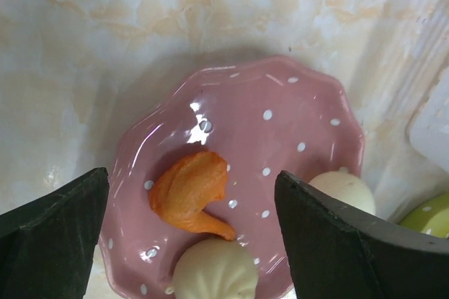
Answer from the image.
[request] Shifting the gripper to the camera's right: is that moving closer to the egg at (341, 184)?
[reply] yes
[request] Would nudging the egg at (341, 184) a little to the right in the camera's view make the gap between the egg at (341, 184) and the gripper smaller or larger?
[reply] larger
